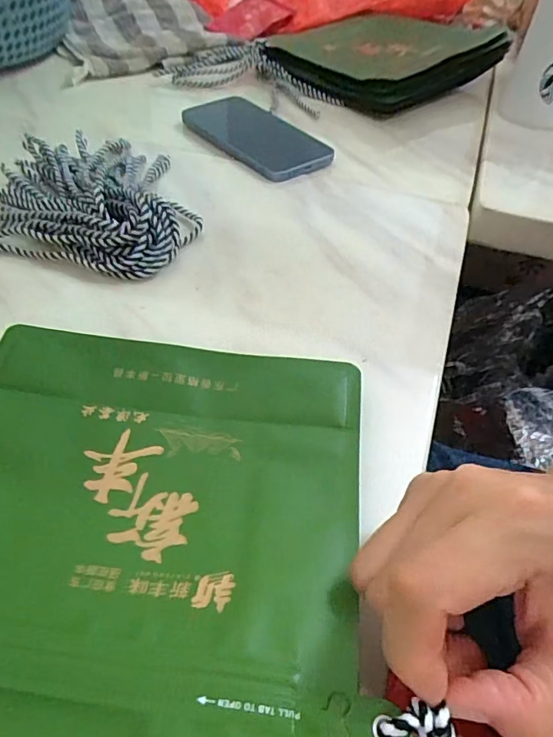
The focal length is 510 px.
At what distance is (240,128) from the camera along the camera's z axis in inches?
18.78

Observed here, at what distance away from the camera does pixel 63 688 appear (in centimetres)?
15.7

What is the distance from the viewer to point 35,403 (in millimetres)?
253

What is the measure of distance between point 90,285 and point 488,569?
278 millimetres

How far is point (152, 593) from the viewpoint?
184mm

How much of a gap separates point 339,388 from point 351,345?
0.158ft

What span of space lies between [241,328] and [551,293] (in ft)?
2.352

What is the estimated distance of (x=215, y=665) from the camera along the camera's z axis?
0.526ft

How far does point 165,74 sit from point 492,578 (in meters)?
0.584

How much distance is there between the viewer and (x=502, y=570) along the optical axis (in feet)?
0.470

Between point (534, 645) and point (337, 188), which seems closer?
point (534, 645)

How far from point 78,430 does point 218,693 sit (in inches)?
5.57

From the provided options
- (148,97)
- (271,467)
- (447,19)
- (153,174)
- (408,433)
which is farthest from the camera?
(447,19)

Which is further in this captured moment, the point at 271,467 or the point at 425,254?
the point at 425,254

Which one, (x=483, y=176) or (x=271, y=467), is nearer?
(x=271, y=467)

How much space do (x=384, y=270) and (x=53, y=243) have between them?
22.2 centimetres

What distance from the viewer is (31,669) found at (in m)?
0.161

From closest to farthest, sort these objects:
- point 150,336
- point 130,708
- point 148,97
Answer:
1. point 130,708
2. point 150,336
3. point 148,97

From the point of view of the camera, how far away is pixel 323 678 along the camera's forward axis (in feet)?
0.519

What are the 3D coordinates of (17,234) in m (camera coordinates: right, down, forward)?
(-0.174, -0.089, 0.336)

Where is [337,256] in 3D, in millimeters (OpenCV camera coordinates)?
(41, -77, 364)

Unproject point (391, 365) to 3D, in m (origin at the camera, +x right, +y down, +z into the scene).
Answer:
(0.064, -0.001, 0.294)

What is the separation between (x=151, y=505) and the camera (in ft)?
0.713
